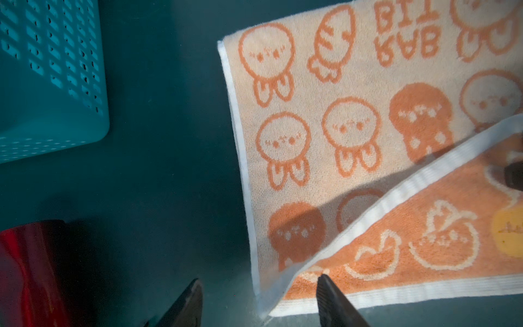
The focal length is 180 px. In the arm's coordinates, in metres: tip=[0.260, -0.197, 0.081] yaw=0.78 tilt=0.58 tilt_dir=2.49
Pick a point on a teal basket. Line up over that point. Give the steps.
Teal basket: pixel (53, 91)
Going straight down, the gripper lands at: (263, 249)
Offset right in the image ≈ -0.139 m
Offset up in the image ≈ 0.110 m
Image right, in the arm's axes = (cos(yaw), sin(yaw)) = (cos(0.78), sin(0.78)) = (0.711, 0.703)
Image up, in the arm's axes = (-sin(yaw), cos(yaw)) = (-0.703, 0.711)
Move = offset right × image right + offset up × image up = -0.139 × (0.711, 0.703) + 0.110 × (-0.703, 0.711) = (-0.176, -0.020) m
Goal = tip + move = (0.260, -0.197) + (-0.176, -0.020) = (0.084, -0.217) m
Length of the move = √((-0.176)² + (-0.020)²) = 0.177 m
Already lined up (within 0.02 m)? 0.177 ≥ 0.02, so no
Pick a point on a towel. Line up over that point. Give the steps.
Towel: pixel (364, 85)
Going straight down, the gripper lands at: (263, 249)
Offset right in the image ≈ 0.088 m
Offset up in the image ≈ 0.131 m
Image right, in the arm's axes = (cos(yaw), sin(yaw)) = (cos(0.78), sin(0.78)) = (0.711, 0.703)
Image up, in the arm's axes = (-sin(yaw), cos(yaw)) = (-0.703, 0.711)
Move = offset right × image right + offset up × image up = 0.088 × (0.711, 0.703) + 0.131 × (-0.703, 0.711) = (-0.030, 0.155) m
Goal = tip + move = (0.260, -0.197) + (-0.030, 0.155) = (0.230, -0.042) m
Length of the move = √((-0.030)² + 0.155²) = 0.158 m
Already lined up (within 0.02 m)? 0.158 ≥ 0.02, so no
